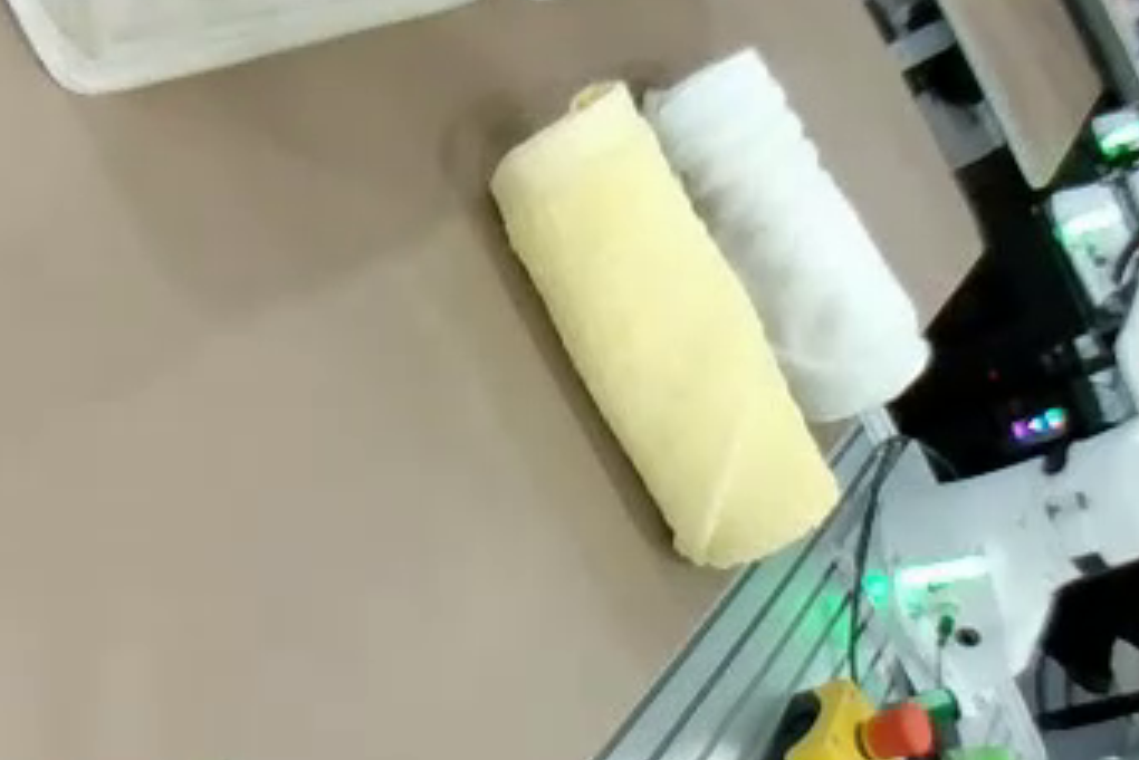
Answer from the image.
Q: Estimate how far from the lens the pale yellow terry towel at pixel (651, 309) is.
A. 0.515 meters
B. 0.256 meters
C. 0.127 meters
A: A.
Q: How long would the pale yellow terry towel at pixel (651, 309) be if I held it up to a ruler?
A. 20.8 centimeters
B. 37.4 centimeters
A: A.
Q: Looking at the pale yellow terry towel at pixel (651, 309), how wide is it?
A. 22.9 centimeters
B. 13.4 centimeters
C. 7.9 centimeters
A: C.
